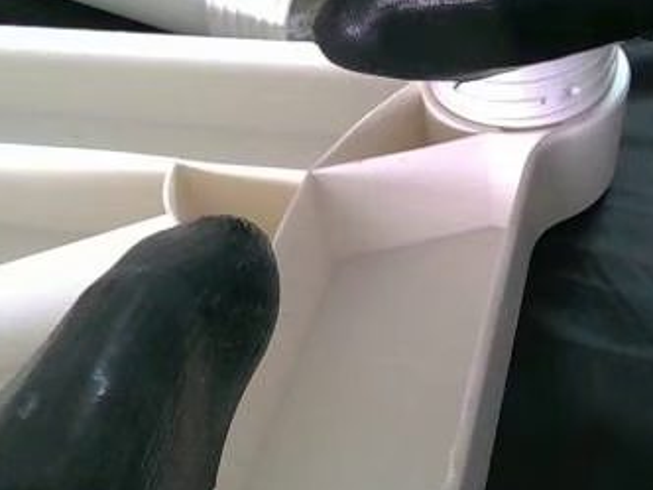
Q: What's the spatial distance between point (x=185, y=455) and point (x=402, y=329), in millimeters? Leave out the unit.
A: 131
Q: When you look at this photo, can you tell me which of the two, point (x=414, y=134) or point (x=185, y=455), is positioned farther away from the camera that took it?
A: point (x=414, y=134)
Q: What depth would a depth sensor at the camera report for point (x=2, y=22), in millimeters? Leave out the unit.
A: 359
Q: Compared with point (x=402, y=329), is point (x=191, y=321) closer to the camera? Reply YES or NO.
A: YES
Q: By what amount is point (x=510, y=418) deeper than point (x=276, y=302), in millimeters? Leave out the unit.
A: 107
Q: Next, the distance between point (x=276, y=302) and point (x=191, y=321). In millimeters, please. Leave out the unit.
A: 25
